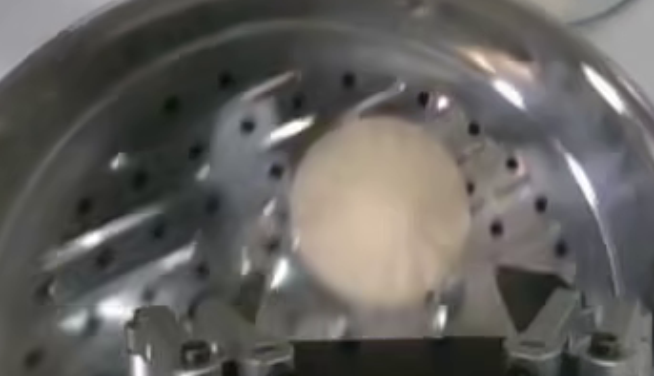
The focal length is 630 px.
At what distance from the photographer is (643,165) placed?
225 millimetres

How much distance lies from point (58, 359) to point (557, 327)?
0.649 feet

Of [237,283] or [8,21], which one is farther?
[8,21]

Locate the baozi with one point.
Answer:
(378,210)

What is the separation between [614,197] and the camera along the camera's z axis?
9.89 inches

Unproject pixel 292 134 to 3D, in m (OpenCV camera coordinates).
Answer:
(-0.014, -0.023, 0.275)

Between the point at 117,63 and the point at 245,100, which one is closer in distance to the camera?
the point at 117,63

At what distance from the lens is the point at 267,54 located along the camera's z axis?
0.268 meters

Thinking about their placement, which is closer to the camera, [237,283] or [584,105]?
[584,105]

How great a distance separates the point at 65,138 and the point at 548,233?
208 millimetres

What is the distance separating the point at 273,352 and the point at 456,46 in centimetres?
15.0

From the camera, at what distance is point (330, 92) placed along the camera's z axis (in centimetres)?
27.6

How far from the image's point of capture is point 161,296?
268 millimetres

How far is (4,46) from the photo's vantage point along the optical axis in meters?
0.411

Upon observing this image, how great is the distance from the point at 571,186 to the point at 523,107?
4.2cm

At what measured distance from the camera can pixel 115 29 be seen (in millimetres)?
202

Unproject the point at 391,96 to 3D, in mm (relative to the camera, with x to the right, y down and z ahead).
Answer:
(29, -41, 277)

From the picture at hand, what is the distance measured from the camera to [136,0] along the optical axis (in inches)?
7.70
